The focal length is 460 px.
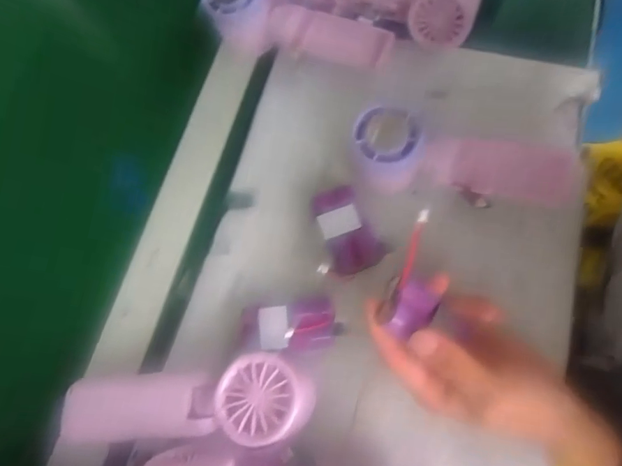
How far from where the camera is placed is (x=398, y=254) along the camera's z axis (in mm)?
357

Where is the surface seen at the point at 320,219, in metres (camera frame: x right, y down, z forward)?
(0.007, -0.010, 0.348)

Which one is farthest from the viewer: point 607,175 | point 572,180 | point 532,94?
point 607,175

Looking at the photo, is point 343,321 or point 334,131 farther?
point 334,131

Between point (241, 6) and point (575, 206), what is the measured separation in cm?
31.8

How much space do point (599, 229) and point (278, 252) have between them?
319mm

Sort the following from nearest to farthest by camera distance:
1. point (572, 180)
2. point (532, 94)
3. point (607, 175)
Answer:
1. point (572, 180)
2. point (532, 94)
3. point (607, 175)

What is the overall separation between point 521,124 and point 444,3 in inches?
4.63

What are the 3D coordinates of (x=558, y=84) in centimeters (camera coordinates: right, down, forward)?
(21.1, -12.7, 37.4)

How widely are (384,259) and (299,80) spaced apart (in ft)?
0.559

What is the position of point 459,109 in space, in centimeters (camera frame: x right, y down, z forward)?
(12.6, -10.5, 37.7)

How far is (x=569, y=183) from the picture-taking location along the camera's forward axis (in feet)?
1.106

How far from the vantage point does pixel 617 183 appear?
1.415ft

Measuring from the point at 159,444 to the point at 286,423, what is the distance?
0.090 m

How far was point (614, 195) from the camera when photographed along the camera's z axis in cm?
43.1

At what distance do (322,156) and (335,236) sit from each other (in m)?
0.074

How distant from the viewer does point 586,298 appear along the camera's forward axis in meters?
0.406

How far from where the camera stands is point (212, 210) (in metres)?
0.390

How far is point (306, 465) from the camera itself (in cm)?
30.2

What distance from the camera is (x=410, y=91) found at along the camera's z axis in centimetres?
38.5

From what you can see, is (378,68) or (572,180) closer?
(572,180)

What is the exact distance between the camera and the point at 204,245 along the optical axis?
382 mm

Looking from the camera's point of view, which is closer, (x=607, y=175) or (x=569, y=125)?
(x=569, y=125)
